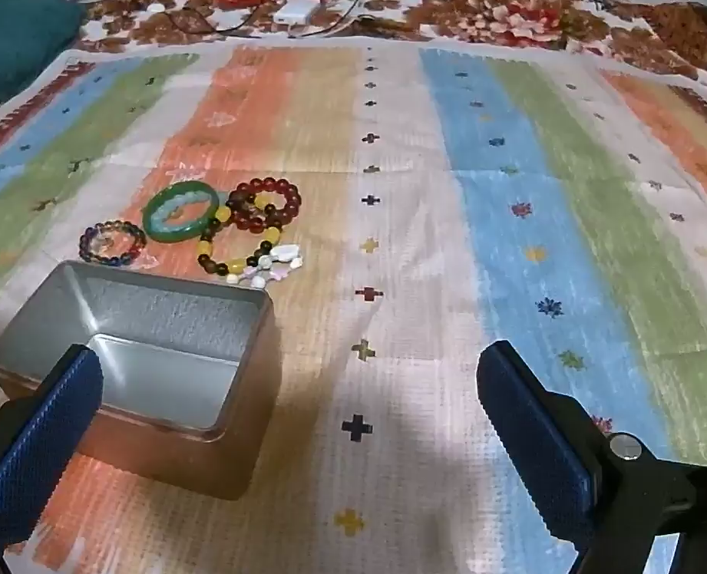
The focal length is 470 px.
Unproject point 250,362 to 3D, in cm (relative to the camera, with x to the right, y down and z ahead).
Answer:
(-4.8, 3.6, 21.9)

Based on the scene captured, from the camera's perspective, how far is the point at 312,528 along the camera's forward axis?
211 mm

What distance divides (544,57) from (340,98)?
443 millimetres

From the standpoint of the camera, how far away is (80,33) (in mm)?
830

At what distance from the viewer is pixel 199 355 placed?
0.287 m

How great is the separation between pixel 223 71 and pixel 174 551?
0.647 meters

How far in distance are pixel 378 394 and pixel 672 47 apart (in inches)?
41.47

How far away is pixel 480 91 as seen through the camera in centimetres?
61.6

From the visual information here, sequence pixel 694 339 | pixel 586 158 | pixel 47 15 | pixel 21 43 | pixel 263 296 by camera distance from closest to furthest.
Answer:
pixel 263 296 → pixel 694 339 → pixel 586 158 → pixel 21 43 → pixel 47 15

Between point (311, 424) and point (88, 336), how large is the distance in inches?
6.43

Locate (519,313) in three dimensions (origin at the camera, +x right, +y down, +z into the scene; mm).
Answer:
(120, 21, 327)

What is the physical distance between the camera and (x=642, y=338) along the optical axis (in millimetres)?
304

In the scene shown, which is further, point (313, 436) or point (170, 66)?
point (170, 66)

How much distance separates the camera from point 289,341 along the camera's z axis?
30.6 cm

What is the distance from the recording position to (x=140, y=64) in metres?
0.705

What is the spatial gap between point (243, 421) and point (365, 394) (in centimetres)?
8.5

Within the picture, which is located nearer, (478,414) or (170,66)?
(478,414)

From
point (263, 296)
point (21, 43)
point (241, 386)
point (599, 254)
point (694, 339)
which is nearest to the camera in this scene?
point (241, 386)

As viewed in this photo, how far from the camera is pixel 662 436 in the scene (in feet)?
0.797

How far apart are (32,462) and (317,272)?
29.3cm

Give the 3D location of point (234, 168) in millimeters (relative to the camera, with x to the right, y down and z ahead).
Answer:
(-122, -121, 463)

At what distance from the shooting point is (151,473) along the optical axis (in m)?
0.221

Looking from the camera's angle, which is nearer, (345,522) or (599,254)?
(345,522)
